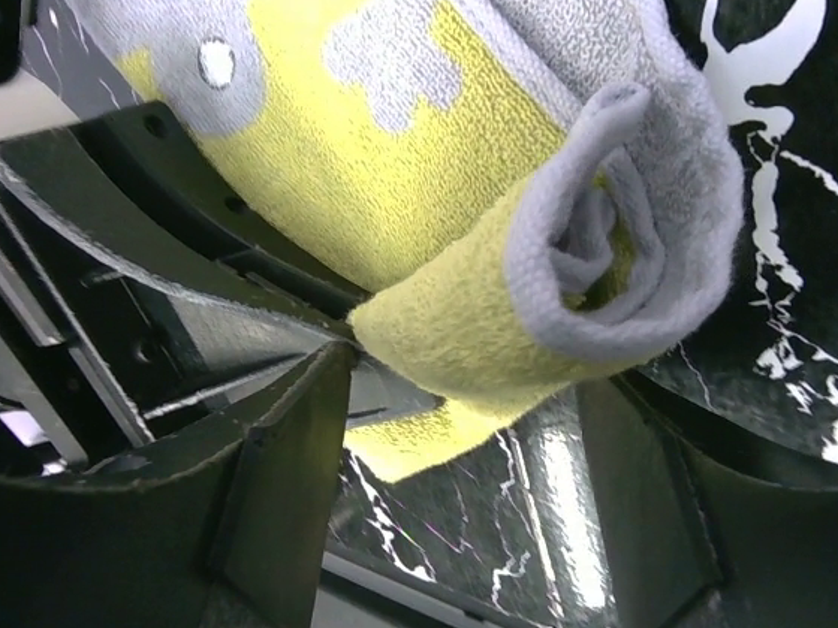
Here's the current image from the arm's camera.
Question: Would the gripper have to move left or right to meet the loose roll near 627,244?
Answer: The loose roll near 627,244? right.

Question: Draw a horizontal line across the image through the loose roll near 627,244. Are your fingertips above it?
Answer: No.

